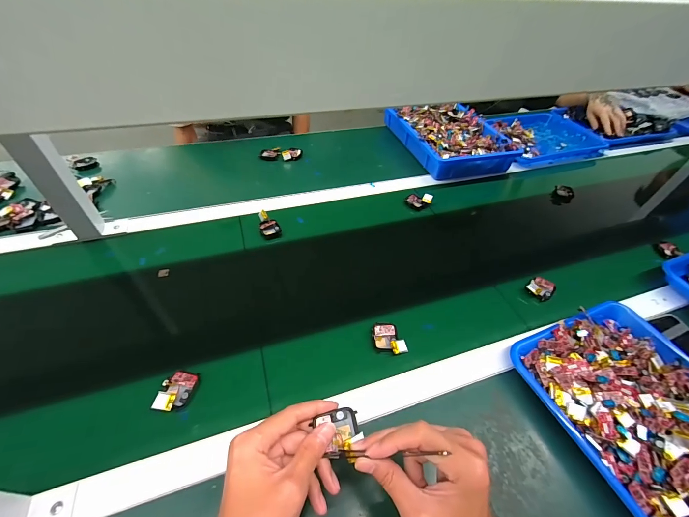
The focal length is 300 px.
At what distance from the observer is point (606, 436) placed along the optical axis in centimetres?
35.2

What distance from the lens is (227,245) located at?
58.1 centimetres

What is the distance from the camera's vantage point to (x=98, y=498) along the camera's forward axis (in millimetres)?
315

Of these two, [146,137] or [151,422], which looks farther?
[146,137]

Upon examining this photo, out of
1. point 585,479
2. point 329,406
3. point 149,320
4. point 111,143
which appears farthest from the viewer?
point 111,143

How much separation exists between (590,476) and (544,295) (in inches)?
10.63

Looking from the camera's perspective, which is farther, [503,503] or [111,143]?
[111,143]

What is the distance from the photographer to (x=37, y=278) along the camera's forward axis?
0.515 meters

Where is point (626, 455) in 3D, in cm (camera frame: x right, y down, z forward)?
(32.9, 22.9, 35.5)

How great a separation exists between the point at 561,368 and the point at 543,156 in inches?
26.36

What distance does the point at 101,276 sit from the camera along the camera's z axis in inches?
23.16

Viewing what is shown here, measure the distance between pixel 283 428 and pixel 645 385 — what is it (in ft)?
1.557

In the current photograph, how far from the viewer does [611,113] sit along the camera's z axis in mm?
939

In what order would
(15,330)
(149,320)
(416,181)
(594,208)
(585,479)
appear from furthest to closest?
(594,208) → (416,181) → (149,320) → (15,330) → (585,479)

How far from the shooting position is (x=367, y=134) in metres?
0.918

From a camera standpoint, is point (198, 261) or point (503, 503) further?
point (198, 261)

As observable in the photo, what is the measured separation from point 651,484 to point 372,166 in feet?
2.368

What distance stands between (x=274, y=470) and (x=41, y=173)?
0.540 m

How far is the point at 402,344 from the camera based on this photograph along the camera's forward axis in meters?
0.440

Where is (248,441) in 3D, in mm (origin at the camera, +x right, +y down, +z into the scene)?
(-79, 152, 252)

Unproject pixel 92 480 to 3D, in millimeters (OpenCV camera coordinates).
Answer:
(-269, 237, 326)

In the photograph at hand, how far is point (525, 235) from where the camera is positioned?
1.778 metres

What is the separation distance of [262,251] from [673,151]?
1.552 meters
